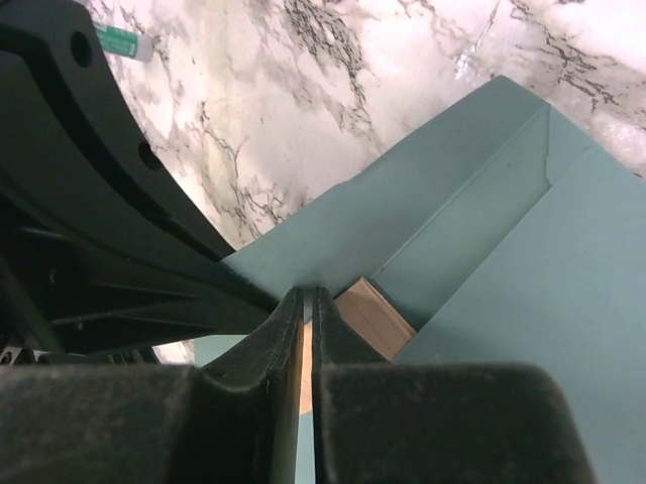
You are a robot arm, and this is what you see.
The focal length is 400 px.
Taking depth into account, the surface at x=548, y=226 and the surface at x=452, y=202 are 3.2 centimetres apart.
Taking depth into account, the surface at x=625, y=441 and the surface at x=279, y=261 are 12.2 centimetres apart.
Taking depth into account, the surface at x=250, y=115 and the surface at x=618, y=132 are 18.6 centimetres apart.
